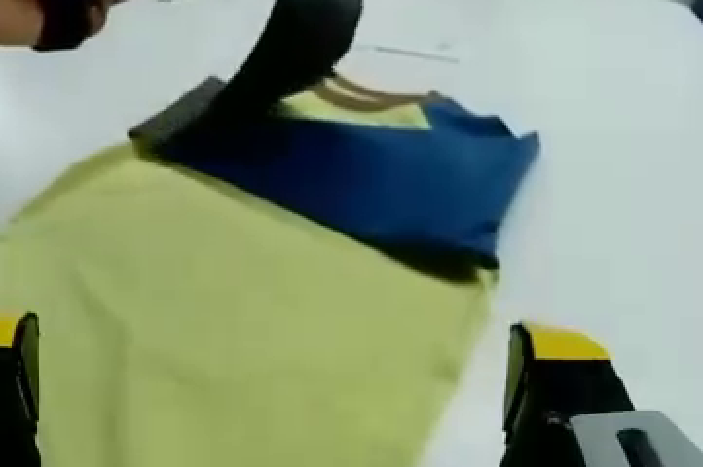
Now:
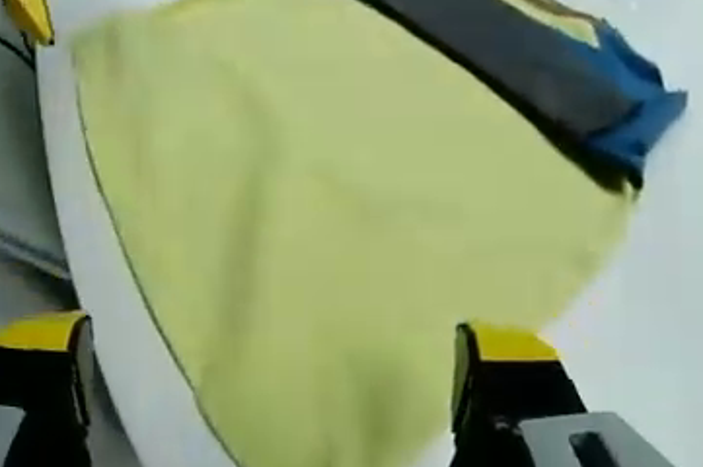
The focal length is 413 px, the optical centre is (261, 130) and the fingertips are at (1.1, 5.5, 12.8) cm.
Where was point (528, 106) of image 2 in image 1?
[361, 229]
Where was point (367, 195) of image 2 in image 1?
[212, 379]
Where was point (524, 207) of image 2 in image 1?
[370, 340]
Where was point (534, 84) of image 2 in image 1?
[364, 203]
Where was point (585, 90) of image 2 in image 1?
[419, 187]
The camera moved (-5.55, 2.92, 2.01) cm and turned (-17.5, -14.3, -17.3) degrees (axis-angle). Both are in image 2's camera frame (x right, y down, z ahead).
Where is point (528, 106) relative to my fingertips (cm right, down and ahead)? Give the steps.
Match in image 1: (361, 229)
Lens distortion: too large to triangulate
Depth ≈ 22.0 cm
Right of the camera ≈ 16.8 cm
Down from the camera ≈ -1.5 cm
Offset = (right, down, depth) - fingertips = (16.8, -1.5, 22.0) - (1.1, 5.5, 12.8) = (15.7, -7.0, 9.2) cm
If I closed now, would that point be between the fingertips? no
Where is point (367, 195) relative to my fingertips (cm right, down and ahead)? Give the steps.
Match in image 1: (212, 379)
Lens distortion: too large to triangulate
Depth ≈ 19.7 cm
Right of the camera ≈ 5.2 cm
Down from the camera ≈ 3.2 cm
Offset = (right, down, depth) - fingertips = (5.2, 3.2, 19.7) - (1.1, 5.5, 12.8) = (4.1, -2.3, 6.9) cm
If I closed now, would that point be between the fingertips? no
